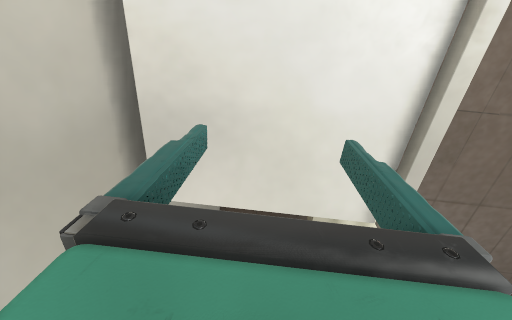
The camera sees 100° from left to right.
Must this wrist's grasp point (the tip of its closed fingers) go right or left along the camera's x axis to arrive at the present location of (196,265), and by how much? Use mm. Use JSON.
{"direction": "left", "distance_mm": 33}

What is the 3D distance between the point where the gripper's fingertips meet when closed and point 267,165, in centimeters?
22.0

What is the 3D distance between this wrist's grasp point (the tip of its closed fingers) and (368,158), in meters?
0.08

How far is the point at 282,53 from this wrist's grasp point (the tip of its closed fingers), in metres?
0.20

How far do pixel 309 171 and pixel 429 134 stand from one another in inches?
7.90

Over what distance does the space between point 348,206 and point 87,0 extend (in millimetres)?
563

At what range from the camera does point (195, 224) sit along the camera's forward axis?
72 mm

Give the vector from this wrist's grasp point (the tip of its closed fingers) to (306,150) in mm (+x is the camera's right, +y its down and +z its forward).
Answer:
(77, -3, 200)

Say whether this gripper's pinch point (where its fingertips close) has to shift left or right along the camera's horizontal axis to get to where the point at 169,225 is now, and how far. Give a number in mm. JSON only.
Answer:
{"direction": "left", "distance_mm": 46}

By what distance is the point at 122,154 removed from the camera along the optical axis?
424 millimetres

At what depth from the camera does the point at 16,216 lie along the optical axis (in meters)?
0.25

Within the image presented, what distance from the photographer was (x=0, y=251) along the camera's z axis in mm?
235

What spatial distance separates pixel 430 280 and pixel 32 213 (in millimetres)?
382

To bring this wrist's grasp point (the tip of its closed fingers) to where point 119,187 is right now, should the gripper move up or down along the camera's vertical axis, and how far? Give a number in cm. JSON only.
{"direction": "down", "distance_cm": 2.9}

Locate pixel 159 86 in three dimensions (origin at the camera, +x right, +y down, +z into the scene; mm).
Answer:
(-166, -127, 373)

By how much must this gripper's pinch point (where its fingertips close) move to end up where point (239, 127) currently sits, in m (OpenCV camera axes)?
(-0.048, -0.044, 0.189)

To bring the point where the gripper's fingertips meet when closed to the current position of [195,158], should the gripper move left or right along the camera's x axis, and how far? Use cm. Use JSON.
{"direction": "left", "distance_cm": 6.7}

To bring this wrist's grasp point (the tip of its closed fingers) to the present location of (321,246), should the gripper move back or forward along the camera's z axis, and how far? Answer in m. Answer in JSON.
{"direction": "back", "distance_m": 0.139}

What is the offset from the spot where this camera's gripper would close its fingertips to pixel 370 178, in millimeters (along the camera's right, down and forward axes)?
(60, 28, -60)

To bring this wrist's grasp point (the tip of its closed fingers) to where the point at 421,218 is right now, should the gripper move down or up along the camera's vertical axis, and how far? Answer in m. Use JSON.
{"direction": "down", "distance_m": 0.043}
